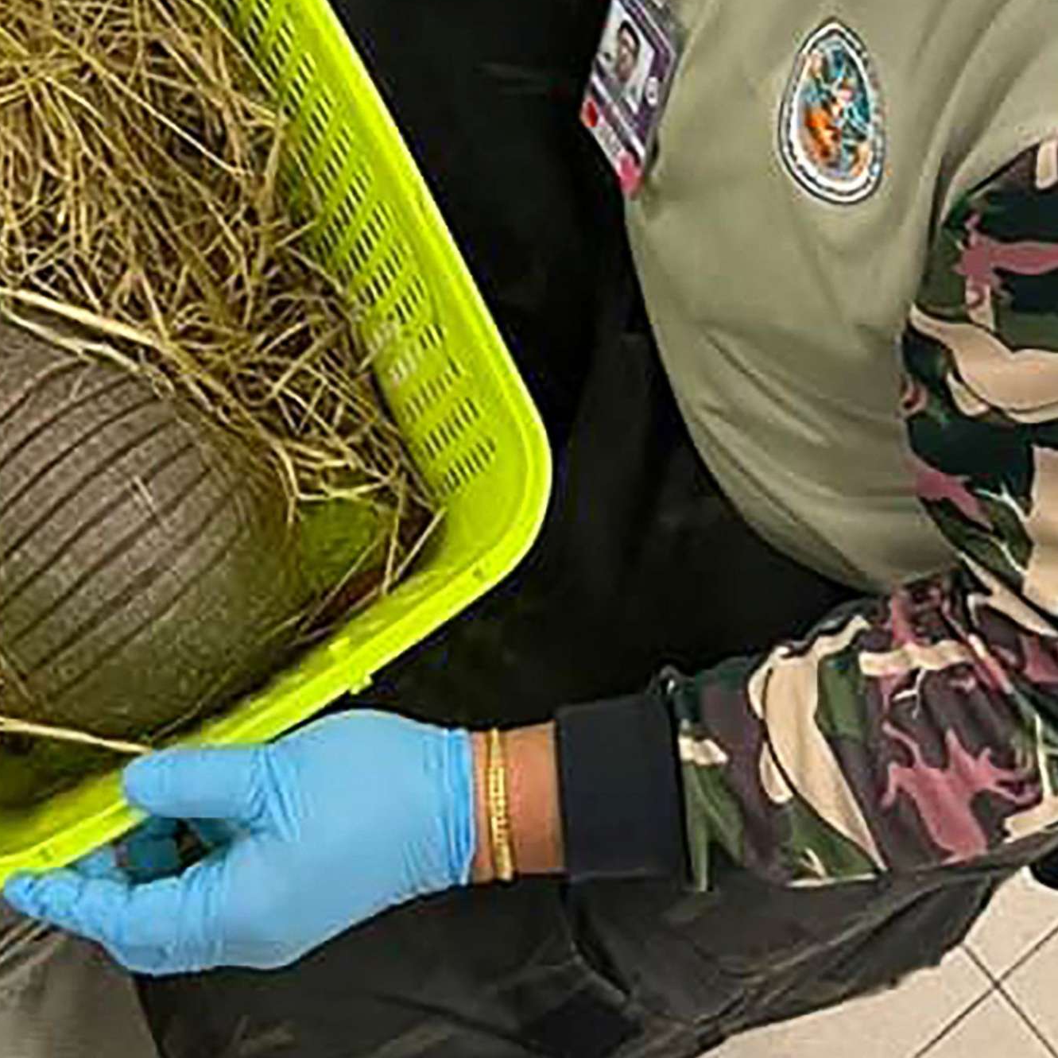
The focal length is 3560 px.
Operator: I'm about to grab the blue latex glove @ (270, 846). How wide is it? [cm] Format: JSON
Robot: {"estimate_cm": 8.3}
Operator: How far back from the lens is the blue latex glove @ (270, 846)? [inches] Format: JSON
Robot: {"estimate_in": 53.5}
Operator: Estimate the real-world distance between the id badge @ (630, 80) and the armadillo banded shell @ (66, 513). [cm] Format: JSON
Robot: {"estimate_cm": 29.2}
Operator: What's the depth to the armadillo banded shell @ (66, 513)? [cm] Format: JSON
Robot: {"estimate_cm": 137.1}
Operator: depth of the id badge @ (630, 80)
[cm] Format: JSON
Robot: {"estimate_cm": 145.2}
